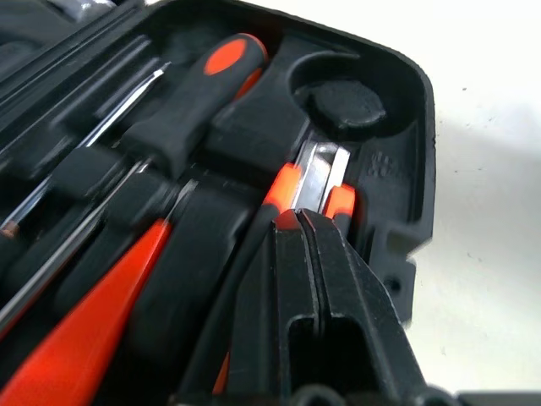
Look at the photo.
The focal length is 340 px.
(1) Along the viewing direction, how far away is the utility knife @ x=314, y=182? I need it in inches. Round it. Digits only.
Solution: 5
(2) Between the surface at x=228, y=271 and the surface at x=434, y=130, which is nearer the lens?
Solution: surface at x=228, y=271
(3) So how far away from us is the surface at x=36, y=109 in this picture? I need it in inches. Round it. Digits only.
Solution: 5
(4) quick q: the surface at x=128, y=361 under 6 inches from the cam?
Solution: Yes.
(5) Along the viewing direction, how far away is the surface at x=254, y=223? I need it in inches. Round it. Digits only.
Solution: 4
